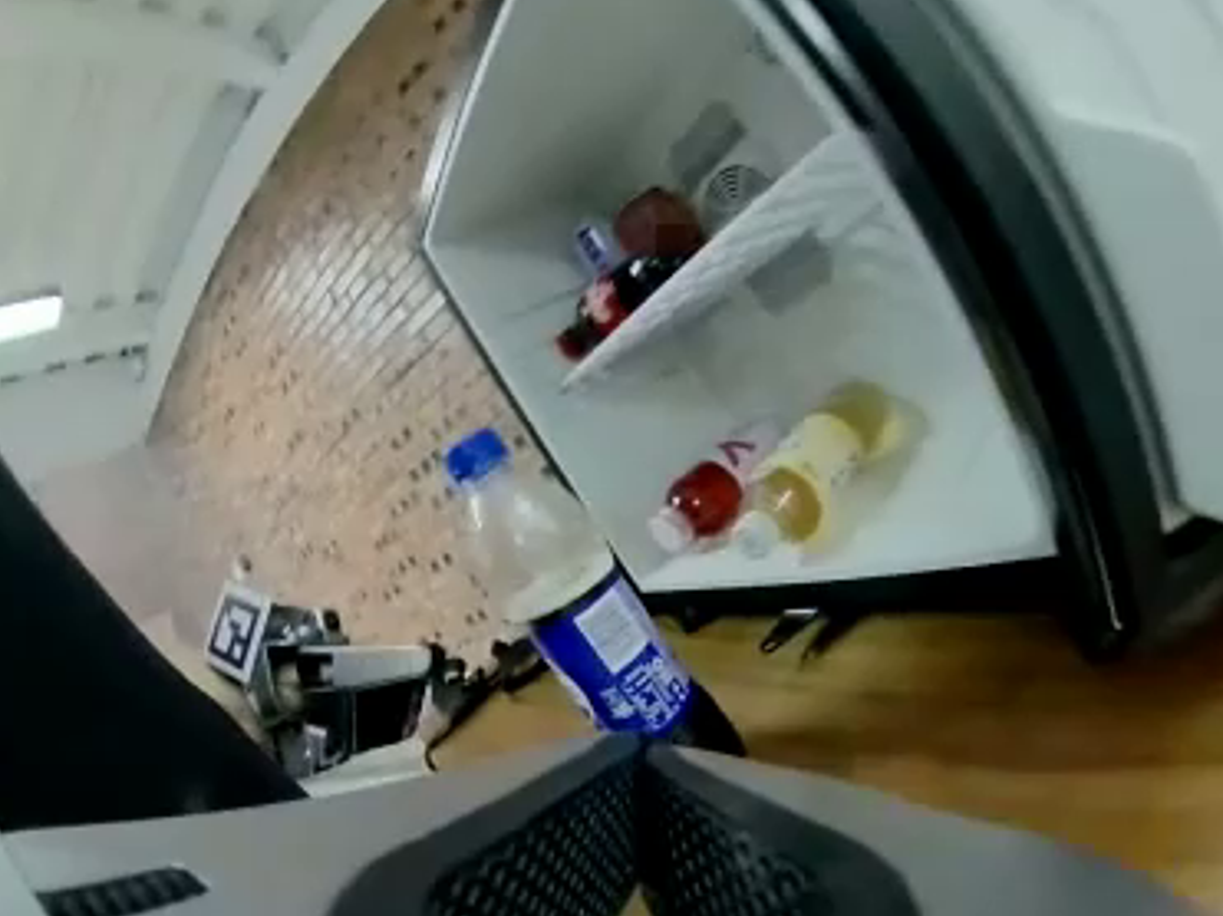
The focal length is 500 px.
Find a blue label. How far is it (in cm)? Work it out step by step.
Position in the image: (604, 650)
Edges: (575, 692), (660, 637)
Size in the image = √((660 - 575)² + (692 - 637)²) = 101 px
Real size ≈ 5.0 cm
Distance from the camera = focal length × real size / size in the image = 500 × 5.0 / 101 = 24.8 cm
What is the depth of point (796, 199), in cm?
26.6
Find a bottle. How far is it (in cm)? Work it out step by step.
Position in the image: (538, 555)
Edges: (534, 642), (623, 580)
Size in the image = √((623 - 534)² + (642 - 580)²) = 108 px
Real size ≈ 5.2 cm
Distance from the camera = focal length × real size / size in the image = 500 × 5.2 / 108 = 24.1 cm
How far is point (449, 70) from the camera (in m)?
1.078
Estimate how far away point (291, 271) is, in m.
1.474
